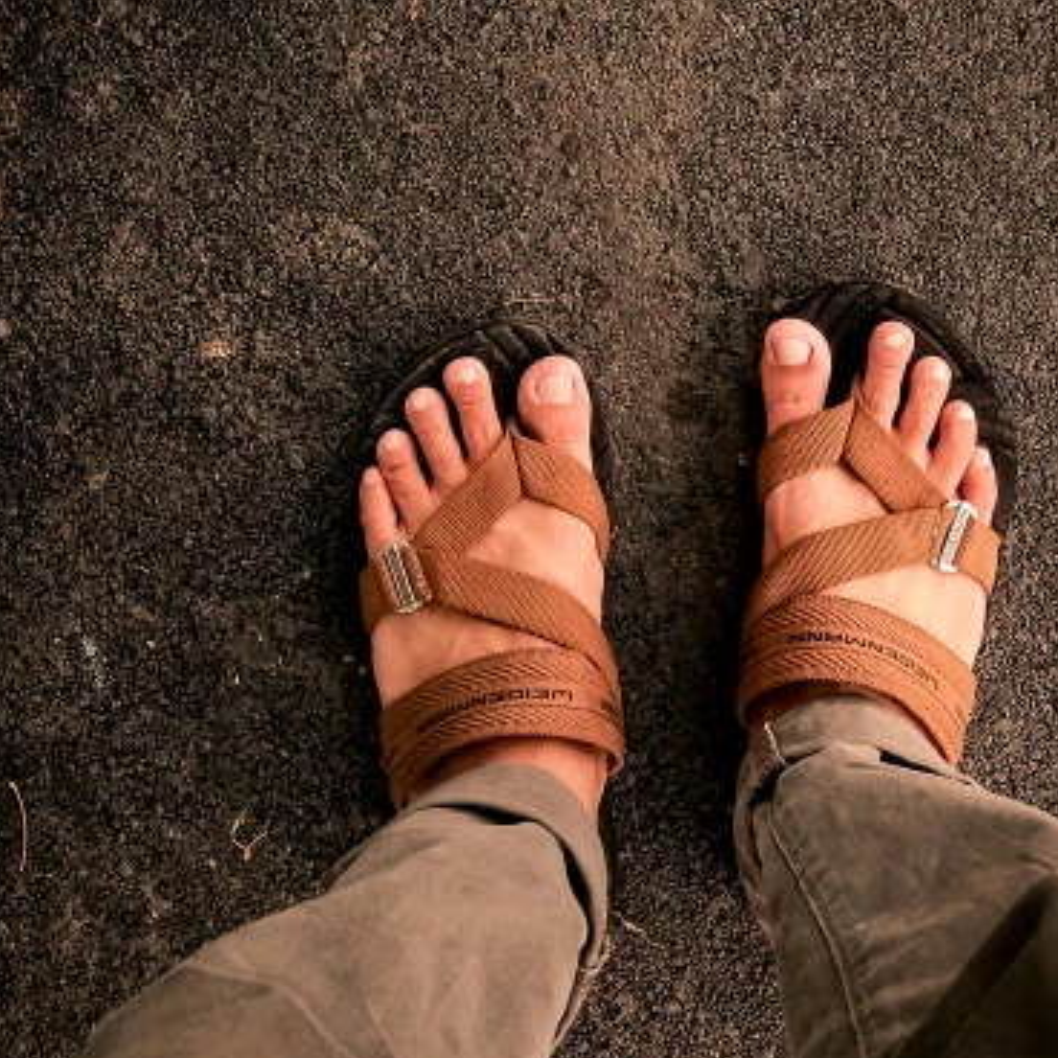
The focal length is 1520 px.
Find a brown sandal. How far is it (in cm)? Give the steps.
Position in the image: (881, 541)
Edges: (858, 685), (898, 288)
Apparent size = √((898 − 858)² + (685 − 288)²) = 399 px
Real size ≈ 15.9 cm
Distance = focal length × real size / apparent size = 1520 × 15.9 / 399 = 60.6 cm
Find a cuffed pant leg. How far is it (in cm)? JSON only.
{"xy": [881, 901], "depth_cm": 48.1}
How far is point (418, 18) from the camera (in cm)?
60.5
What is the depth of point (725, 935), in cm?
62.3
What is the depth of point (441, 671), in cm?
59.5
